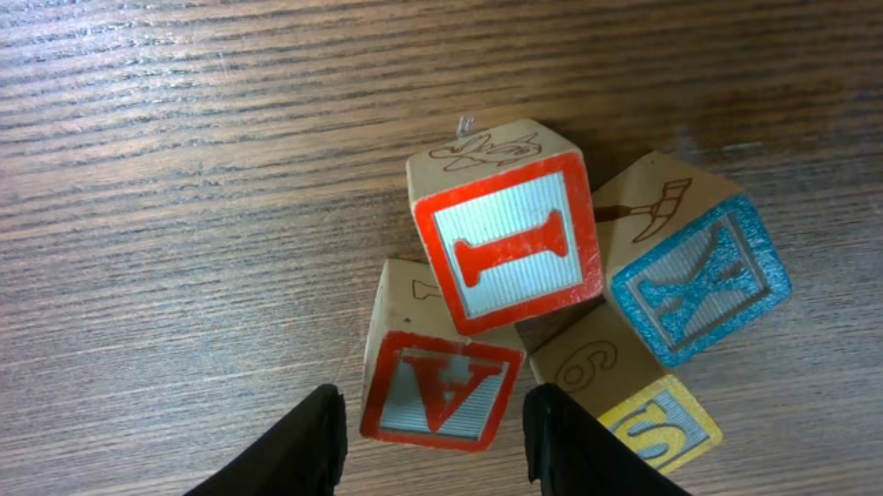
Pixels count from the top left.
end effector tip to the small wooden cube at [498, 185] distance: 50mm.
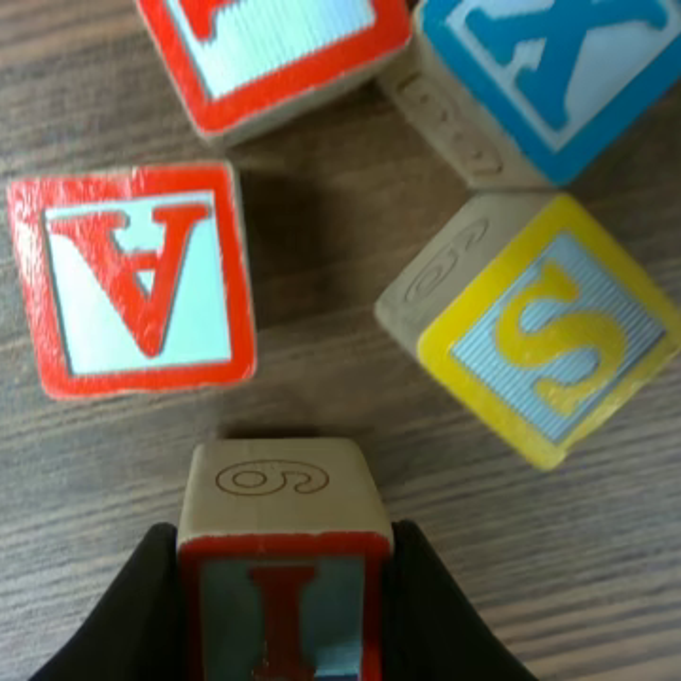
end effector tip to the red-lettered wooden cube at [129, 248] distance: 52mm.
